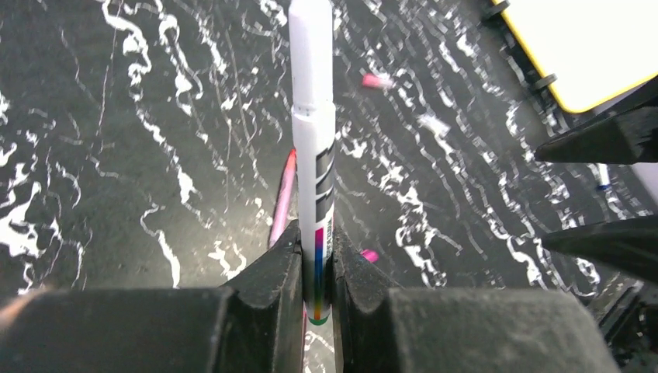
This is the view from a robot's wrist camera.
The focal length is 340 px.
How far into the scene is pixel [141, 108], counting from the camera? Answer: 31.5 cm
How far into the scene is pixel [553, 47], counting from the camera? Answer: 54.8 cm
How far into the scene is pixel [635, 19], counting from the camera? Answer: 50.0 cm
How far into the scene is pixel [548, 155], counting from the camera? Answer: 25.4 cm
How far into the scene is pixel [327, 141], counting from the camera? Answer: 7.8 cm
How far into the scene is pixel [590, 43], counting from the camera? Answer: 52.5 cm
How much distance separates the camera from pixel [590, 41]? Answer: 52.5 cm
dist pixel [635, 19] to pixel [141, 108]? Answer: 69.0 cm
